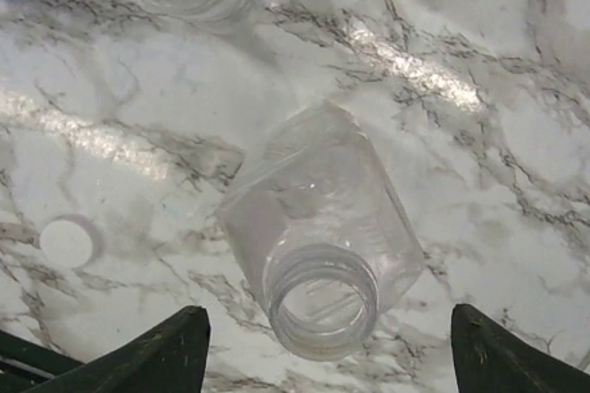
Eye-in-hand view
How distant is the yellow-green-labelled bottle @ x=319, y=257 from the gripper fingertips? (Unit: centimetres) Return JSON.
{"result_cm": 4.2}
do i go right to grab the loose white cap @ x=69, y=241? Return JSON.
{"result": false}
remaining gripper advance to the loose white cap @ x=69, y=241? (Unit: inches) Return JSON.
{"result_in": 6.9}
